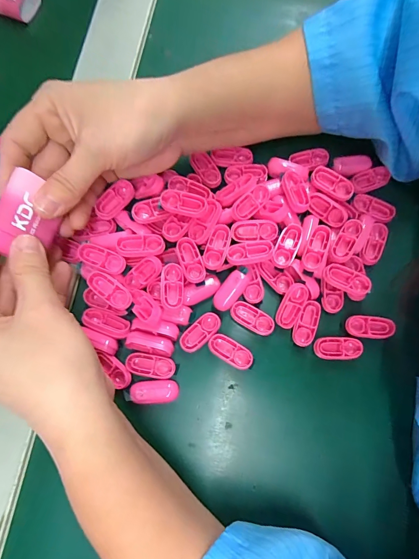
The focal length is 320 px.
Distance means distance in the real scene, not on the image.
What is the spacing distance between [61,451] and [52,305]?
0.073 metres

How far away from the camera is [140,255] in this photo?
0.237m

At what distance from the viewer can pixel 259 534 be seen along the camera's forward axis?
16.7 centimetres

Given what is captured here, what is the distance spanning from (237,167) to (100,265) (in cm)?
13.2

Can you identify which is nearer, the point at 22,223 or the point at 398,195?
the point at 22,223

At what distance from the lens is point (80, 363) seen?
0.546 feet

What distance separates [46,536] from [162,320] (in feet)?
0.564

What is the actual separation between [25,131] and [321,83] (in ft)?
0.636

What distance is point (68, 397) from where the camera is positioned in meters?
0.156

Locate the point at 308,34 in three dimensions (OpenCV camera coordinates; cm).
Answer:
(6.6, -15.9, 22.5)

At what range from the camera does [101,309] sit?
0.238 meters

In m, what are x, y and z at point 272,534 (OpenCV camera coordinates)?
(0.036, 0.144, 0.169)

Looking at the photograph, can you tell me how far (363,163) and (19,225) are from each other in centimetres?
25.4

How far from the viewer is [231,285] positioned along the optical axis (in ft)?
0.774

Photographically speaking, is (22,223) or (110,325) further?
(110,325)

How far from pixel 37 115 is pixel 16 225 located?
68 mm

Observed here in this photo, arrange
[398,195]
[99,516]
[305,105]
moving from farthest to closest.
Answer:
[398,195] → [305,105] → [99,516]

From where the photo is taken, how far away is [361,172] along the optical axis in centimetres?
26.6

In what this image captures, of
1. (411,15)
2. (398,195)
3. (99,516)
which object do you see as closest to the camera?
(99,516)

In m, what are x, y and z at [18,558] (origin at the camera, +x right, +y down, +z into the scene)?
(-0.128, 0.188, 0.207)

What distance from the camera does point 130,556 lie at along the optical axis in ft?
0.459

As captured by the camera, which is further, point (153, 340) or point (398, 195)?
point (398, 195)

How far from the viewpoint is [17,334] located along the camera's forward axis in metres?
0.163
